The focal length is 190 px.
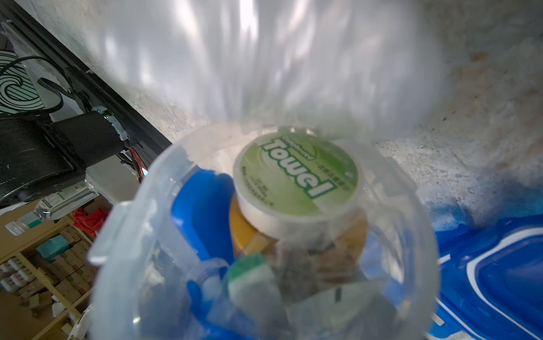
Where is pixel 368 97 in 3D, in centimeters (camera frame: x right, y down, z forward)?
(5.6, -4.0, 11.7)

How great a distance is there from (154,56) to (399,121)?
0.234 m

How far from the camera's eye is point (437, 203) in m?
0.127

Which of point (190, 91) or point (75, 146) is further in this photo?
point (75, 146)

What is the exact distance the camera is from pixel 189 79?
18.8 centimetres

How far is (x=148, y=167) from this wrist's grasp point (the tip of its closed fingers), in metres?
0.287

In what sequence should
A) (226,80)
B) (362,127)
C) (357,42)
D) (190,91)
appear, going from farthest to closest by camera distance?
(190,91) → (226,80) → (362,127) → (357,42)

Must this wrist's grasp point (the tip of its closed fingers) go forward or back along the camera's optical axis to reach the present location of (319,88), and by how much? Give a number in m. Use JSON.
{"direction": "forward", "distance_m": 0.033}

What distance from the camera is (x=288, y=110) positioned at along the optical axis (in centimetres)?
14.8

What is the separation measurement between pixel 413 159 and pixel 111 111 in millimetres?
371

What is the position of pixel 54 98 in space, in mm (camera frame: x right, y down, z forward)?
(-353, -102, 302)

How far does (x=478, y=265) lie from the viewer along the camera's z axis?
117mm

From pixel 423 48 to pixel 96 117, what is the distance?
1.240 ft

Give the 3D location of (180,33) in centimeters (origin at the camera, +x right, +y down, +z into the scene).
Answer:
(-8.4, -10.9, 16.6)

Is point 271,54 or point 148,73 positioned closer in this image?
point 271,54

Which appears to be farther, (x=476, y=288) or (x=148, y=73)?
(x=148, y=73)

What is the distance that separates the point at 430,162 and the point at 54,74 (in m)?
0.497

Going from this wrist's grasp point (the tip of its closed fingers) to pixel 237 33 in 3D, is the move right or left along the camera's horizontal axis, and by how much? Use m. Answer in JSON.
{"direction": "left", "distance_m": 0.030}

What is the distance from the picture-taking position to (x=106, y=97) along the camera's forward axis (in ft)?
0.909

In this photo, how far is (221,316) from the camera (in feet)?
0.206

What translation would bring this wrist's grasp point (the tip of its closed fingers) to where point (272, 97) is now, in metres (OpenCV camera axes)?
(-0.004, -0.102, 0.055)

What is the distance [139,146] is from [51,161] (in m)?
0.090

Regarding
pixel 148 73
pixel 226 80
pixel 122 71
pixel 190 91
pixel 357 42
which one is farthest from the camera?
pixel 122 71

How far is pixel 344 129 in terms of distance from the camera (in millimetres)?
134

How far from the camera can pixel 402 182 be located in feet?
0.428

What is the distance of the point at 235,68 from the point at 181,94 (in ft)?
0.285

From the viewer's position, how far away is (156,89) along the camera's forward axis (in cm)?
22.6
